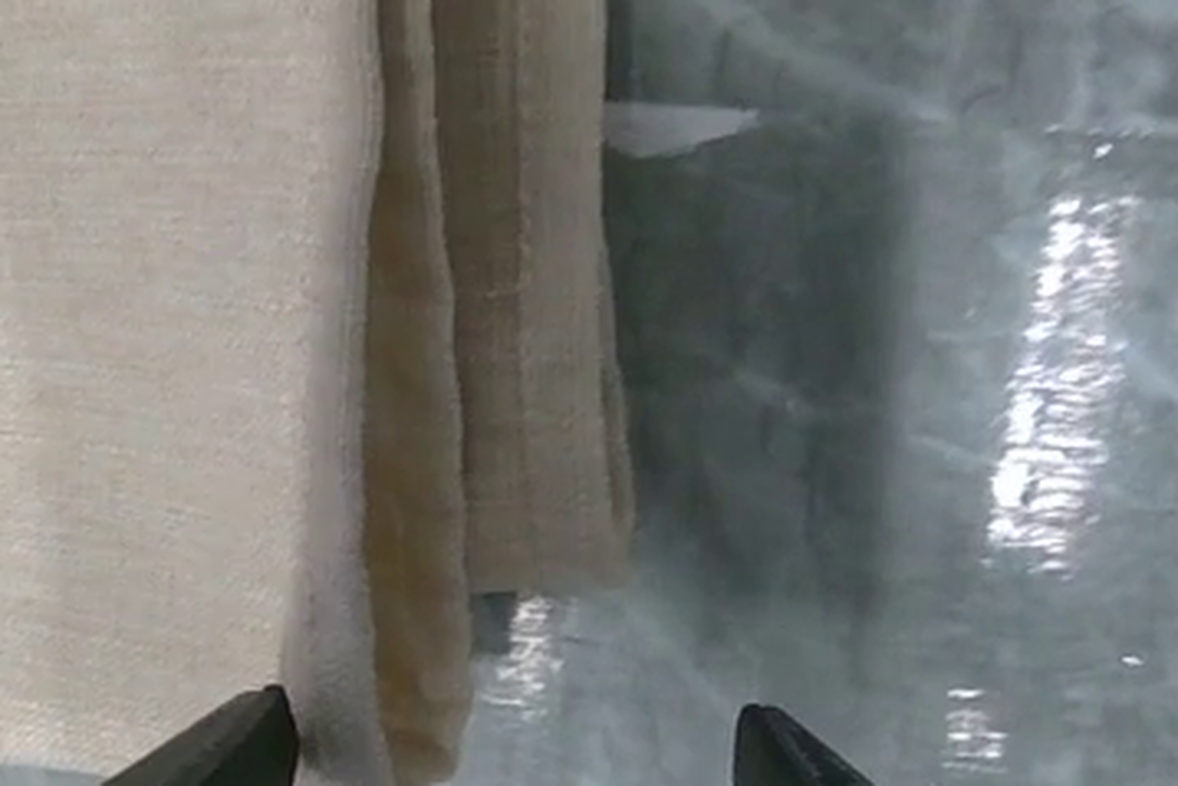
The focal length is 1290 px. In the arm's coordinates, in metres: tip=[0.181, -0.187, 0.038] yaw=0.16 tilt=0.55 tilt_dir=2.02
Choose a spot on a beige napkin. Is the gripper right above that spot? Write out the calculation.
Beige napkin: at (64, 317)
Spot straight below the gripper: (558, 635)
Offset right in the image ≈ -0.062 m
Offset up in the image ≈ 0.042 m
Image right, in the arm's axes = (cos(yaw), sin(yaw)) = (cos(0.16), sin(0.16)) = (0.987, 0.159)
Image up, in the arm's axes = (-sin(yaw), cos(yaw)) = (-0.159, 0.987)
Move = offset right * image right + offset up * image up = -0.062 * (0.987, 0.159) + 0.042 * (-0.159, 0.987) = (-0.068, 0.032) m
New position = tip + move = (0.181, -0.187) + (-0.068, 0.032) = (0.113, -0.155) m
Length of the move = sqrt((-0.068)^2 + 0.032^2) = 0.075 m
Lined up (within 0.02 m)? 0.075 >= 0.02, so no
